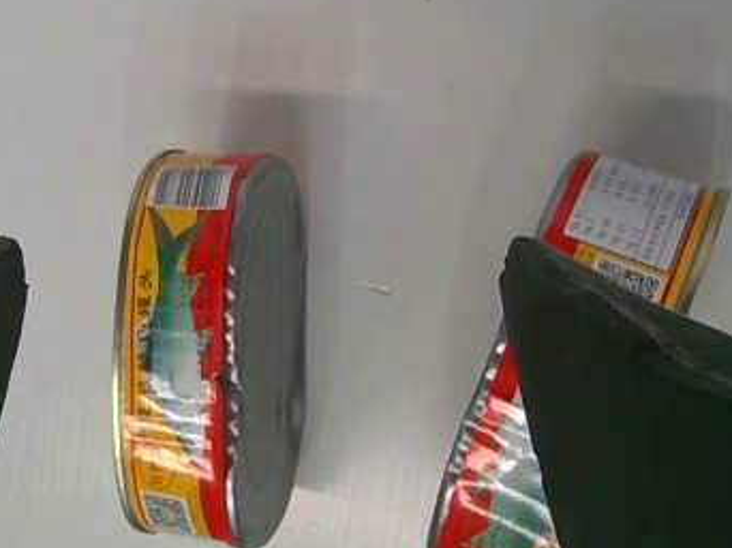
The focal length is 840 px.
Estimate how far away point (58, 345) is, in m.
0.389
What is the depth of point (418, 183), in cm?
32.3
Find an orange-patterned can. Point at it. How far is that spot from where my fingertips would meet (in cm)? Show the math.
Where the fingertips would meet: pixel (261, 252), depth ≈ 14.9 cm
Orange-patterned can: pixel (210, 270), depth ≈ 28.1 cm
Forward = object depth − fingertip depth = 28.1 − 14.9 = 13.2 cm
Right of the fingertips ≈ -1.9 cm
Down from the fingertips ≈ 2.1 cm
Straight-line distance = √(forward² + right² + down²) = √(13.2² + (-1.9)² + 2.1²) = 13.5 cm
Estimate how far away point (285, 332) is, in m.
0.322
